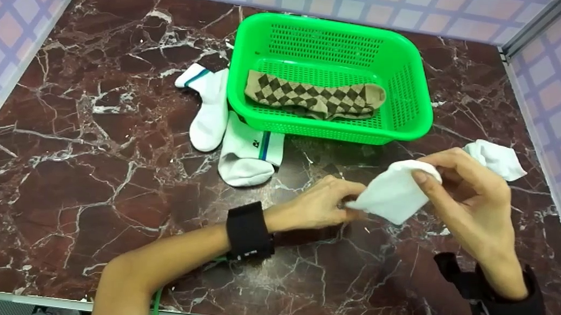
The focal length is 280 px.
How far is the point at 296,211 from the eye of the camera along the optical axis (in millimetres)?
394

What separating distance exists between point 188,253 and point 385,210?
0.901 feet

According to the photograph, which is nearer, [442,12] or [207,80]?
[207,80]

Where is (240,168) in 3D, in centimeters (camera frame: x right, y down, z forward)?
(-7.4, 2.0, 51.8)

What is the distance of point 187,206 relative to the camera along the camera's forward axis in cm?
48.9

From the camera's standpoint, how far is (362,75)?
0.669m

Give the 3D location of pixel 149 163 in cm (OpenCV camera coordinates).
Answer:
(-24.1, 1.2, 51.1)

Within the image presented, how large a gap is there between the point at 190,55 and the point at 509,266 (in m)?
0.649

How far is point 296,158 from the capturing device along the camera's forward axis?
1.836 feet

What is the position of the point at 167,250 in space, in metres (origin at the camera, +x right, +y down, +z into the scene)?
(-0.150, 0.124, 0.372)

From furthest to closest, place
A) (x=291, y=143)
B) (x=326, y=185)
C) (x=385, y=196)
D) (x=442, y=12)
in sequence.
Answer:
(x=442, y=12)
(x=291, y=143)
(x=326, y=185)
(x=385, y=196)

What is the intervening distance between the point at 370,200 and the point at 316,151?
21.0 centimetres

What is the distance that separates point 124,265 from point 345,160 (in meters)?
0.417

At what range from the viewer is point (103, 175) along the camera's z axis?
1.592ft

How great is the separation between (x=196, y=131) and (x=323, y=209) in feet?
0.942

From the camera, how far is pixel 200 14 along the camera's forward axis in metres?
0.694

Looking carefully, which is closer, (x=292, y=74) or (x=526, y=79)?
(x=292, y=74)

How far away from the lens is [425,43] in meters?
0.764

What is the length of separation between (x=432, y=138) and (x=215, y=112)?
46.6 centimetres

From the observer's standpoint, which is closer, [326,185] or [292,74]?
[326,185]

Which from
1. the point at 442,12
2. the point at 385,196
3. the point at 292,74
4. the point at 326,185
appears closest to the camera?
the point at 385,196

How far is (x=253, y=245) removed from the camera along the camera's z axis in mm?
377

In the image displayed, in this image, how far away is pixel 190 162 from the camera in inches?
20.69
